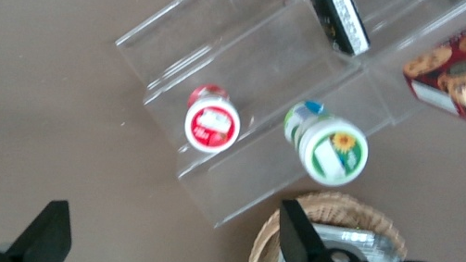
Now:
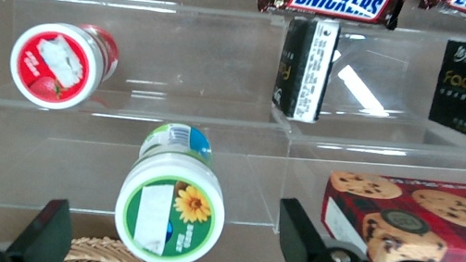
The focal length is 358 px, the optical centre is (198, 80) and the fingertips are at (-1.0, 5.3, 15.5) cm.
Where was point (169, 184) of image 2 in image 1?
[325, 141]
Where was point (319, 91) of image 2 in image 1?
[359, 28]
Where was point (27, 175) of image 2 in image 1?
[232, 192]
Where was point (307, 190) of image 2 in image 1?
[394, 85]
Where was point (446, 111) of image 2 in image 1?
out of view
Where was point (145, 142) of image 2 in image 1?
[286, 129]
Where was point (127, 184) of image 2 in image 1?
[304, 157]
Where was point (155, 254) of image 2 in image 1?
[342, 177]
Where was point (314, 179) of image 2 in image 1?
[393, 76]
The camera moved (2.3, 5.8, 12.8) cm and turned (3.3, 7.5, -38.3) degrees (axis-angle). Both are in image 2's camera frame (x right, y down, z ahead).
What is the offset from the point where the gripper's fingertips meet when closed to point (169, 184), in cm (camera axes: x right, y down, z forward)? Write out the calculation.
Same point in image 1: (325, 141)
Lens distortion: small
Corrected for the turn = (325, 141) rotated by (-3.3, -7.5, 38.3) degrees = (209, 209)
Shift in x = 209 − 169 = 40 px
Pixels from centre = 209 − 198 = 11 px
Depth = (focal length × move right − pixels from centre × move ahead) ÷ shift = (358 × 2.3 − 11 × 12.8) ÷ 40 = (823.4 − 140.8) ÷ 40 = 682.6 ÷ 40 = 17.1 cm
Right of the camera = (x − centre x) × depth ÷ focal length = (169 − 198) × 17.1 ÷ 358 = -1.4 cm
Down from the camera = (y − centre y) × depth ÷ focal length = (184 − 80) × 17.1 ÷ 358 = 5.0 cm
From the fingertips = (right, down, depth) − fingertips = (-1.4, 5.0, 17.1) − (-1.0, 5.3, 15.5) = (-0.4, -0.3, 1.6) cm
Between the fingers? no
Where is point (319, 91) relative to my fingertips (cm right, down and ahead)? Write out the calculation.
Same point in image 1: (359, 28)
Lens distortion: small
Corrected for the turn = (359, 28) rotated by (-3.3, -7.5, 38.3) degrees = (300, 140)
Shift in y = 140 − 91 = 49 px
Pixels from centre = 140 − 80 = 60 px
Depth = (focal length × move down − pixels from centre × move ahead) ÷ shift = (358 × 5.8 − 60 × 12.8) ÷ 49 = (2076.4 − 768) ÷ 49 = 1308.4 ÷ 49 = 26.7 cm
Right of the camera = (x − centre x) × depth ÷ focal length = (319 − 198) × 26.7 ÷ 358 = 9.0 cm
Down from the camera = (y − centre y) × depth ÷ focal length = (91 − 80) × 26.7 ÷ 358 = 0.8 cm
From the fingertips = (right, down, depth) − fingertips = (9.0, 0.8, 26.7) − (-1.0, 5.3, 15.5) = (10.0, -4.5, 11.2) cm
Between the fingers? no
